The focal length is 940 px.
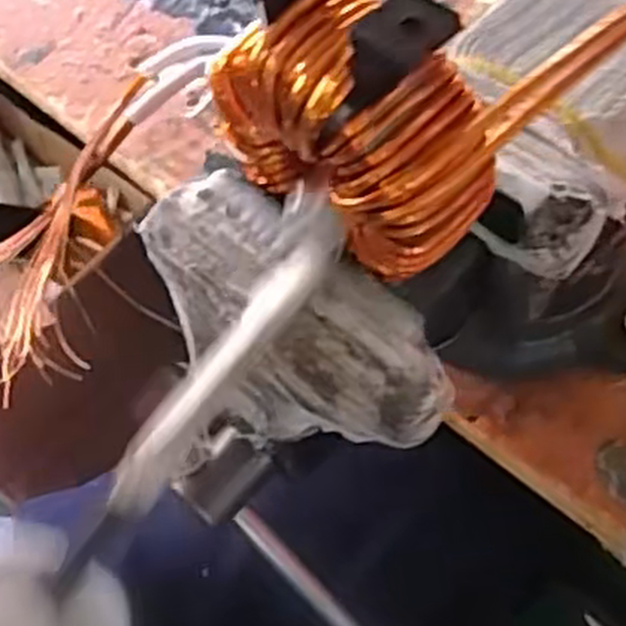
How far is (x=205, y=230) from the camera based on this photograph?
283 mm

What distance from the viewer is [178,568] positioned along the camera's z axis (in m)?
0.454

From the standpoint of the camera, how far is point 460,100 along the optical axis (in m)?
0.237

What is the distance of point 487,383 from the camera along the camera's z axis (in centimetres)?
38.2

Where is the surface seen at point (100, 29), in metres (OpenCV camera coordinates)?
(-0.115, -0.155, 0.518)

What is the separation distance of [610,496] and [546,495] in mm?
24

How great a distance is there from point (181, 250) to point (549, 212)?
0.111m

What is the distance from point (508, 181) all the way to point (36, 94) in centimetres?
31.2

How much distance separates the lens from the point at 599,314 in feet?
1.235

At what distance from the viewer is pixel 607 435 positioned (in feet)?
1.194

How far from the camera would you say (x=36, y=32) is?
0.523 metres

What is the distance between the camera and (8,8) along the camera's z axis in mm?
534

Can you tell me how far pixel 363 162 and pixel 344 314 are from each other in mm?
48

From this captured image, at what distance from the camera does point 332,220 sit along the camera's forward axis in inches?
9.98

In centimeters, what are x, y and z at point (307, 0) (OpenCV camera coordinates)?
(-0.1, -8.0, 23.8)

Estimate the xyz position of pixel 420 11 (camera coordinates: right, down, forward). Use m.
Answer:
(0.025, -0.069, 0.213)
